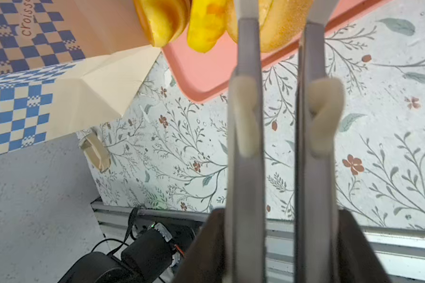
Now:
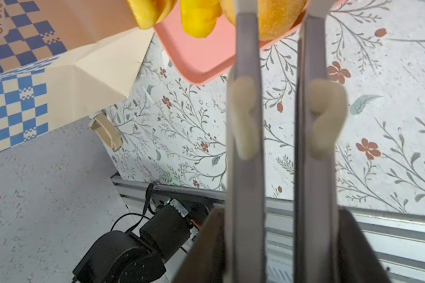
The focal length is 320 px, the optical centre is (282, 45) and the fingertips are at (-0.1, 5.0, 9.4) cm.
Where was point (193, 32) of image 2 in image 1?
[197, 47]
